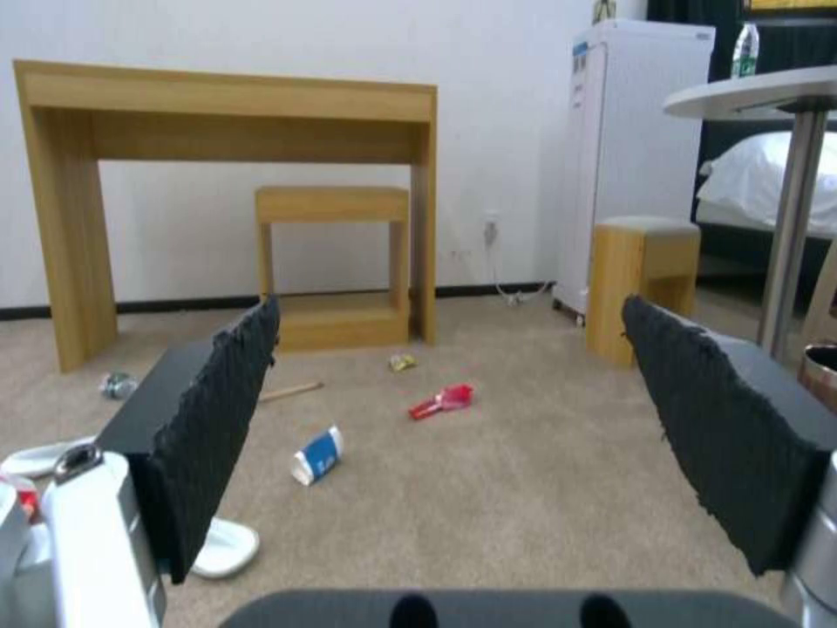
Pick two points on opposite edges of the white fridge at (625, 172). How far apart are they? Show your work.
True span ≈ 61.7 cm
Opposite edges: (561, 166), (694, 179)
Span in pixels = √((694 − 561)² + (179 − 166)²) = 134 px
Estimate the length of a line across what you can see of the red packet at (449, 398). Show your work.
True span ≈ 21.6 cm
Opposite edges: (409, 410), (472, 392)
Span in pixels = √((472 − 409)² + (410 − 392)²) = 66 px
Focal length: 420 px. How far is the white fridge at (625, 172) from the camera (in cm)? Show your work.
Distance from the camera = focal length × true span / span in pixels = 420 × 61.7 / 134 = 193.4 cm
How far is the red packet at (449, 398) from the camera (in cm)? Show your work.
Distance from the camera = focal length × true span / span in pixels = 420 × 21.6 / 66 = 137.5 cm
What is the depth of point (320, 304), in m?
1.90
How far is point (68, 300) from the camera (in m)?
1.49
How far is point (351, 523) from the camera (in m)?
0.89
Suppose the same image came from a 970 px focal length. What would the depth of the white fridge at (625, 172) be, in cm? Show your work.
Distance from the camera = focal length × true span / span in pixels = 970 × 61.7 / 134 = 446.6 cm
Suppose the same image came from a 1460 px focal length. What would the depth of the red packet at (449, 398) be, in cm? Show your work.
Distance from the camera = focal length × true span / span in pixels = 1460 × 21.6 / 66 = 477.8 cm
